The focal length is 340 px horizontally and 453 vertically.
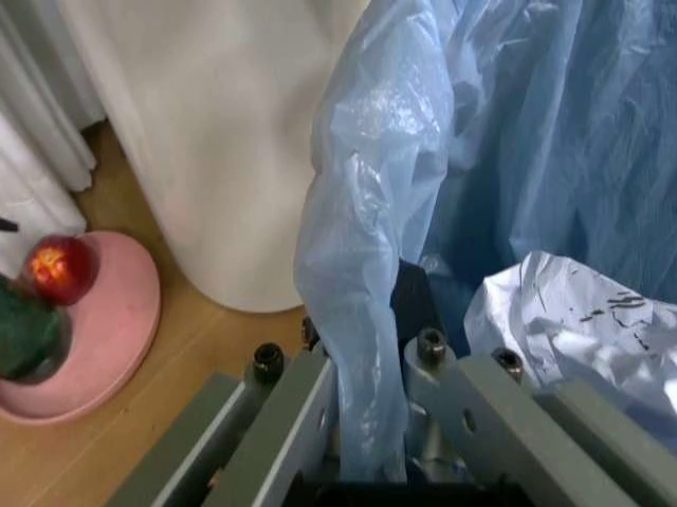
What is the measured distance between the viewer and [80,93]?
1.892 feet

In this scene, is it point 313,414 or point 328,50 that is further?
point 328,50

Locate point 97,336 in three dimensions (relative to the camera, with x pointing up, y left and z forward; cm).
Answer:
(-8.5, 32.8, 46.8)

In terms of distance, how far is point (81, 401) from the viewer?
1.391 feet

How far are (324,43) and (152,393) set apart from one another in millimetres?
391

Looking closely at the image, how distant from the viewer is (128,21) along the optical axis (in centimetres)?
24.2

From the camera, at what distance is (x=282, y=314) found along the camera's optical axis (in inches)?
19.84

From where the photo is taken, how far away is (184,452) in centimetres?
6.9

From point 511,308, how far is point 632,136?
0.088 m

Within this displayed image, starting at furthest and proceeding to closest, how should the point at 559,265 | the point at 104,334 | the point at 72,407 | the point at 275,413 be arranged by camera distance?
the point at 104,334
the point at 72,407
the point at 559,265
the point at 275,413

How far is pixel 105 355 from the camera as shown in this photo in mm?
456

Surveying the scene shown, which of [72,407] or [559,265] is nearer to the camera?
[559,265]

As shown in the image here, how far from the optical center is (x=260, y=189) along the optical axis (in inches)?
13.27

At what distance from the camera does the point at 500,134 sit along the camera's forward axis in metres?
0.192

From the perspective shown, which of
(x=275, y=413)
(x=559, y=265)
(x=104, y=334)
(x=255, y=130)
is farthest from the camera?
(x=104, y=334)

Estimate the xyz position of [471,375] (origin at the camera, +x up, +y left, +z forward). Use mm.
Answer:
(-21, -31, 78)

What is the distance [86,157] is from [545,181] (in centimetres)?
65.8

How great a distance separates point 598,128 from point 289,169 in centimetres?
23.5

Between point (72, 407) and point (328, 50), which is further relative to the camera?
point (72, 407)

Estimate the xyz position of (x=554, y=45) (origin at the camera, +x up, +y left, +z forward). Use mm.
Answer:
(75, -105, 163)

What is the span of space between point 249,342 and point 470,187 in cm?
36.3

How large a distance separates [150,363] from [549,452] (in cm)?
49.9

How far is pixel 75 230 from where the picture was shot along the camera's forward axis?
50.5cm
